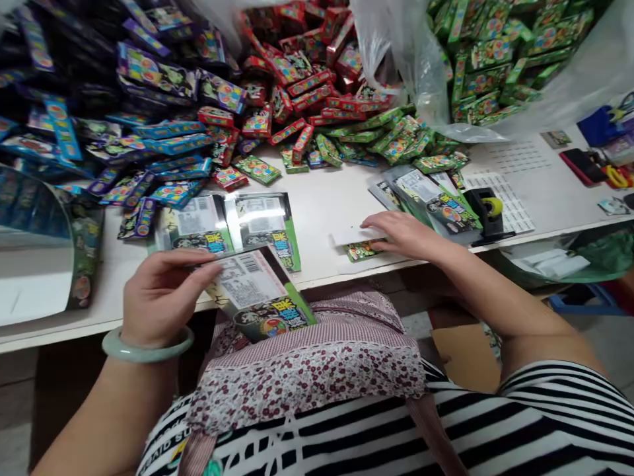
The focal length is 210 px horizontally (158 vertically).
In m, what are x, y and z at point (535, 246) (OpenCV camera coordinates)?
(0.647, 0.032, 0.541)

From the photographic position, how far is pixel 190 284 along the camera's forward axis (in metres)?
0.220

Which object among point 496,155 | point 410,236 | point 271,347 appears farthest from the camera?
point 496,155

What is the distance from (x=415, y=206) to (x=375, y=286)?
0.900 ft

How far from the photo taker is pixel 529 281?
1.553 feet

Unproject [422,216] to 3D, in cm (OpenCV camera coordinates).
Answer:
(20.7, -5.5, 39.2)

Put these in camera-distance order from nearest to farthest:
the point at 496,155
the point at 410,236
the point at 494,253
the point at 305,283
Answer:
the point at 410,236 → the point at 305,283 → the point at 494,253 → the point at 496,155

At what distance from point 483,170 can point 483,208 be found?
215mm

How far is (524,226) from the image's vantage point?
43.3 centimetres

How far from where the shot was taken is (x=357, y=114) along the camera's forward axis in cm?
37.5

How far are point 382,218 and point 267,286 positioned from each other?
0.657ft

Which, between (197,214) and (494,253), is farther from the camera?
(494,253)

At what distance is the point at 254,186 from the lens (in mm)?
426

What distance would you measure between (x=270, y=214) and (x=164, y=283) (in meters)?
0.215

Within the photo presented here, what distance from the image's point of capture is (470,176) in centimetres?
47.7

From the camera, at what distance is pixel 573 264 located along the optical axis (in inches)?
20.37

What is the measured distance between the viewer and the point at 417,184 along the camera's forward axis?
0.396 m

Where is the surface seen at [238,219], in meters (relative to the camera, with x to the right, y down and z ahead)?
(-0.131, -0.040, 0.390)

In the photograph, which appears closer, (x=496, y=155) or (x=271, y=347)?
(x=271, y=347)

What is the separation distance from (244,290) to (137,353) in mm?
104

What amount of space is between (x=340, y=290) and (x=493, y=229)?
0.358m

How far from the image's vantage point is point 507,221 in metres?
0.435
